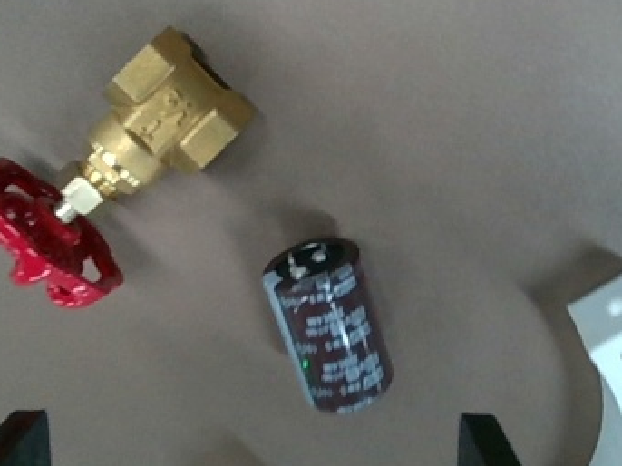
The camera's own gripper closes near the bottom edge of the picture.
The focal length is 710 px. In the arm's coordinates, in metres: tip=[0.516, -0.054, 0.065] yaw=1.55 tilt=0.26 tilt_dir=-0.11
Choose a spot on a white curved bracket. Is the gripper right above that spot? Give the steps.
White curved bracket: pixel (612, 443)
Where the gripper would land: (270, 301)
Error right in the picture ≈ 0.113 m
Error up in the picture ≈ -0.048 m
Picture right, in the arm's axes = (cos(yaw), sin(yaw)) = (cos(1.55), sin(1.55)) = (0.021, 1.000)
Picture up, in the arm's axes = (-sin(yaw), cos(yaw)) = (-1.000, 0.021)
Move = error right · picture right + error up · picture up = 0.113 · (0.021, 1.000) + (-0.048) · (-1.000, 0.021) = (0.050, 0.112) m
Target = tip + move = (0.516, -0.054) + (0.050, 0.112) = (0.566, 0.058) m
Distance to move = √(0.050² + 0.112²) = 0.123 m
Lined up (within 0.02 m)? 0.123 ≥ 0.02, so no
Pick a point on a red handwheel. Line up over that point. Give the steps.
Red handwheel: pixel (35, 227)
Where the gripper would land: (270, 301)
Error right in the picture ≈ -0.059 m
Error up in the picture ≈ 0.043 m
Picture right, in the arm's axes = (cos(yaw), sin(yaw)) = (cos(1.55), sin(1.55)) = (0.021, 1.000)
Picture up, in the arm's axes = (-sin(yaw), cos(yaw)) = (-1.000, 0.021)
Move = error right · picture right + error up · picture up = -0.059 · (0.021, 1.000) + 0.043 · (-1.000, 0.021) = (-0.044, -0.058) m
Target = tip + move = (0.516, -0.054) + (-0.044, -0.058) = (0.472, -0.112) m
Distance to move = √((-0.044)² + (-0.058)²) = 0.073 m
Already lined up (within 0.02 m)? 0.073 ≥ 0.02, so no
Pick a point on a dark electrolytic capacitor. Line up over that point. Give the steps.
Dark electrolytic capacitor: pixel (327, 325)
Where the gripper would land: (270, 301)
Error right in the picture ≈ 0.018 m
Error up in the picture ≈ 0.007 m (measured in the arm's xy plane; from this camera angle, the point appears below the landing spot)
Picture right, in the arm's axes = (cos(yaw), sin(yaw)) = (cos(1.55), sin(1.55)) = (0.021, 1.000)
Picture up, in the arm's axes = (-sin(yaw), cos(yaw)) = (-1.000, 0.021)
Move = error right · picture right + error up · picture up = 0.018 · (0.021, 1.000) + 0.007 · (-1.000, 0.021) = (-0.007, 0.018) m
Target = tip + move = (0.516, -0.054) + (-0.007, 0.018) = (0.509, -0.036) m
Distance to move = √((-0.007)² + 0.018²) = 0.019 m
Already lined up (within 0.02 m)? 0.019 < 0.02, so yes
